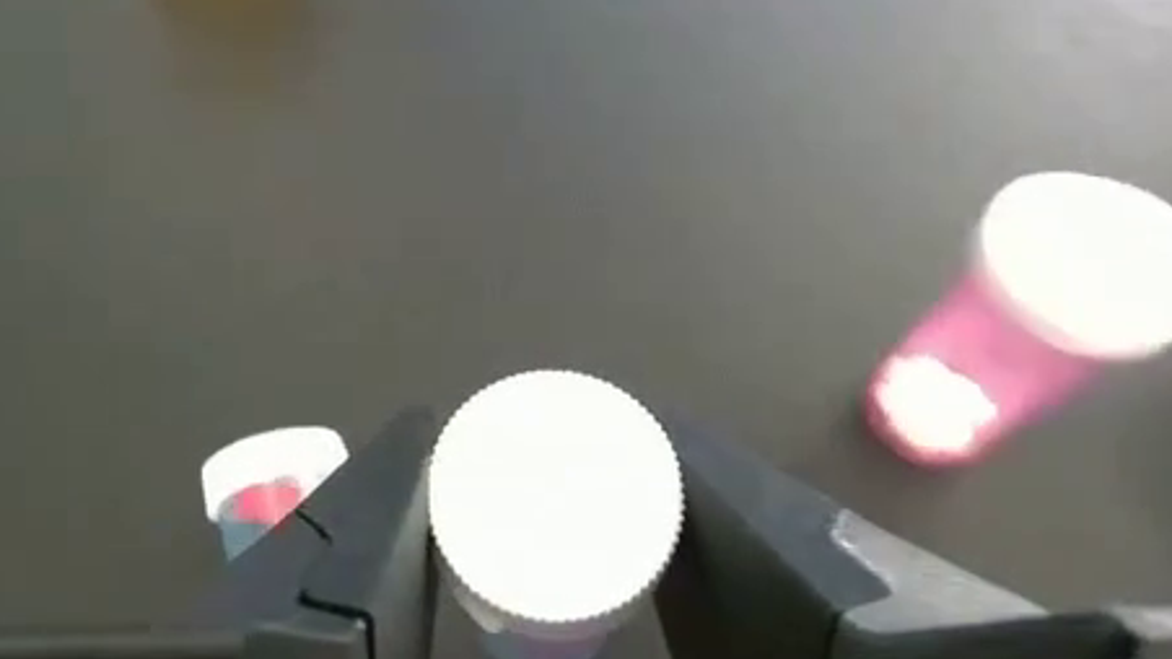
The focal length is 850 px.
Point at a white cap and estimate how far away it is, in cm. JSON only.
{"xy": [558, 502], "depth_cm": 8.6}
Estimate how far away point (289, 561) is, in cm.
6.7
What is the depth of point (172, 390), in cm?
18.3
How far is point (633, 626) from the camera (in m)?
0.153
